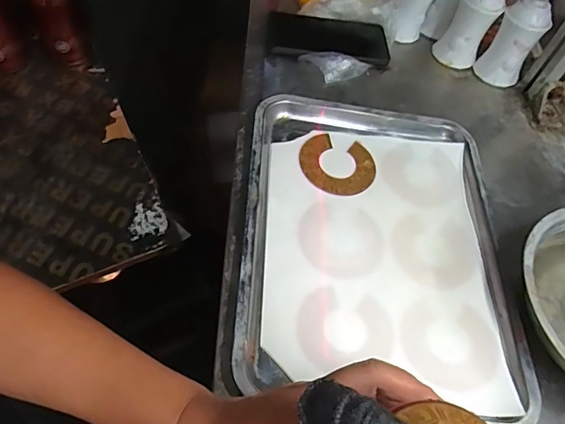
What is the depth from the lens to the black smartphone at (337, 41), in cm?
61.7
